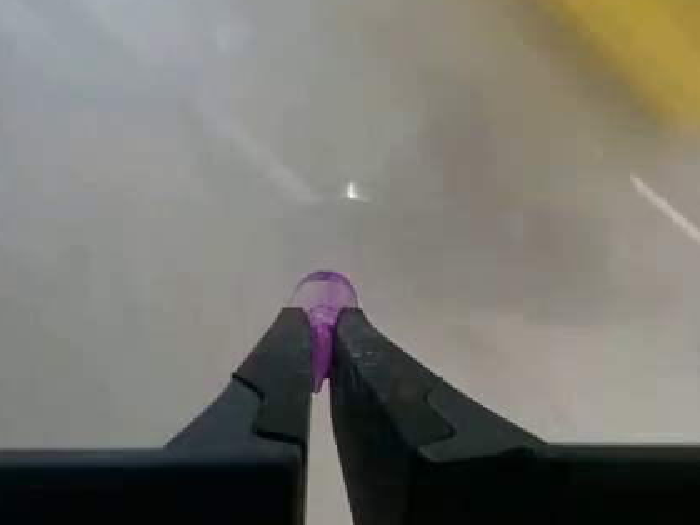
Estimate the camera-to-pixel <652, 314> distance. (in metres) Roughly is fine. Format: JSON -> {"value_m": 0.17}
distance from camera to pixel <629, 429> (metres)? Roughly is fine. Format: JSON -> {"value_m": 0.18}
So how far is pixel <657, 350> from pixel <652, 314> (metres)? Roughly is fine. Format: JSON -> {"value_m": 0.01}
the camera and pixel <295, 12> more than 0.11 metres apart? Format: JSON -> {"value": true}
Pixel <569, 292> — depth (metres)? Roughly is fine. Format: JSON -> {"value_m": 0.17}
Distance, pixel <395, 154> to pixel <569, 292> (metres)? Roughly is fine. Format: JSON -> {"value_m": 0.07}
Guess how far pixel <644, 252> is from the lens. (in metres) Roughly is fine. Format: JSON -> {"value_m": 0.17}
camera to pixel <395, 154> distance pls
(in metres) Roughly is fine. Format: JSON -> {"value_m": 0.17}
